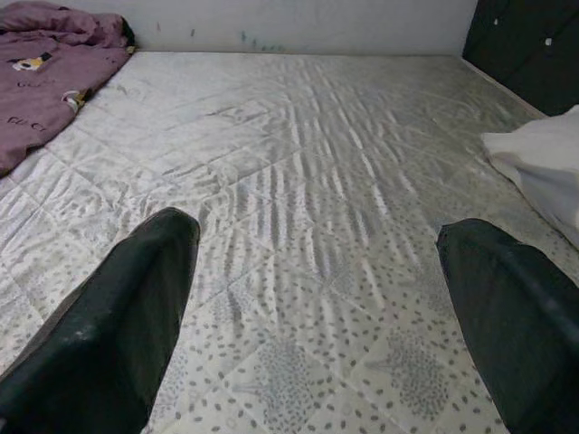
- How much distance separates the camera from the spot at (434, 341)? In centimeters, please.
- About 45.8 cm
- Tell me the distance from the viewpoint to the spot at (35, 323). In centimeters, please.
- About 46.0 cm
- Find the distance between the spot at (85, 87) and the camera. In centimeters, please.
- About 98.6 cm
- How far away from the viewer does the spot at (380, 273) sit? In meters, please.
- About 0.541 m
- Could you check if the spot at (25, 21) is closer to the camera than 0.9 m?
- No
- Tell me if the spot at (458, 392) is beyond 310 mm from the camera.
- Yes
